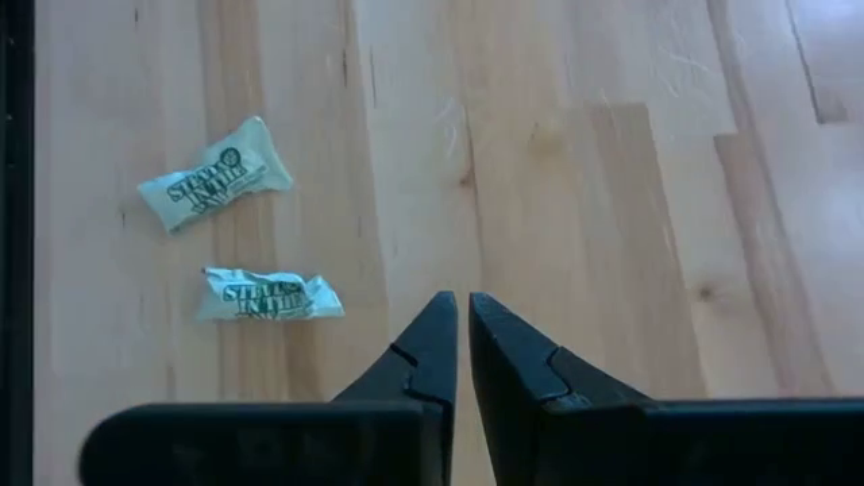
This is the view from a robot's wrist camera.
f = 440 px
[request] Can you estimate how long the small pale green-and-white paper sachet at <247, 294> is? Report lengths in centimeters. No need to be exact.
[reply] 5
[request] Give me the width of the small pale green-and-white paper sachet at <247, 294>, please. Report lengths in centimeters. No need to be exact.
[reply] 2
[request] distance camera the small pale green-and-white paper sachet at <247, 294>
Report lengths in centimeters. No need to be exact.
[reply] 17
